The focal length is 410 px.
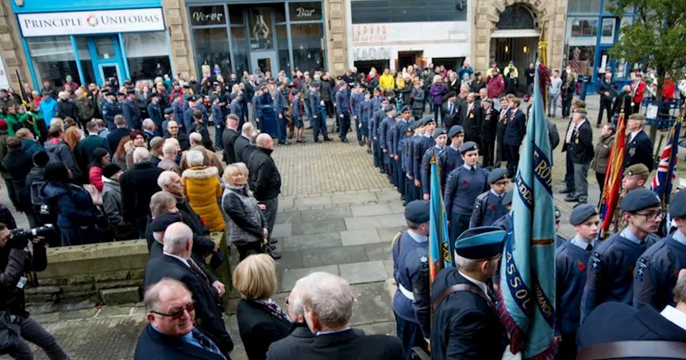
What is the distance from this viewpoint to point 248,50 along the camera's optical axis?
21112 millimetres

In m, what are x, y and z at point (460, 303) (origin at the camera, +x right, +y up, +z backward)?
(0.72, -0.75, -2.48)

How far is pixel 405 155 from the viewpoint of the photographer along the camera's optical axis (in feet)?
26.3

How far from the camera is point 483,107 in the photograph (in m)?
10.1

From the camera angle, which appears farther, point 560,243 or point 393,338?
point 560,243

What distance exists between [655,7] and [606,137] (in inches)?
142

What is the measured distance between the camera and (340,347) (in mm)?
2256

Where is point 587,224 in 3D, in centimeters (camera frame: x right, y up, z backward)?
(207, -37, -334)

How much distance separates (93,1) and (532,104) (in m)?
22.0

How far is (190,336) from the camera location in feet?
9.10

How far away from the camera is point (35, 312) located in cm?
561

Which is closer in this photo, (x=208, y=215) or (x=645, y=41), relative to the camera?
(x=208, y=215)

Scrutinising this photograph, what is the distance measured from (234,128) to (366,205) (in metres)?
3.33

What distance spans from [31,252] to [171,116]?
881cm

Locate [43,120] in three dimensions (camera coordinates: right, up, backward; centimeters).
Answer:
(-968, 195, -1426)

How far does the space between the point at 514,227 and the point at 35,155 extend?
651cm

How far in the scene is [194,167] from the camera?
5.88m

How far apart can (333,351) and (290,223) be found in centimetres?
594

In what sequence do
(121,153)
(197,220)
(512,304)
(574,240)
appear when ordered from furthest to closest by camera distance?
(121,153)
(197,220)
(574,240)
(512,304)

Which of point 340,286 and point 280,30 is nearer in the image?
point 340,286

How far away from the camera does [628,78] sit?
2026 cm

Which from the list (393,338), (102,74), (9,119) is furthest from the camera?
(102,74)

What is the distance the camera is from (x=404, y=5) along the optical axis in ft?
65.7
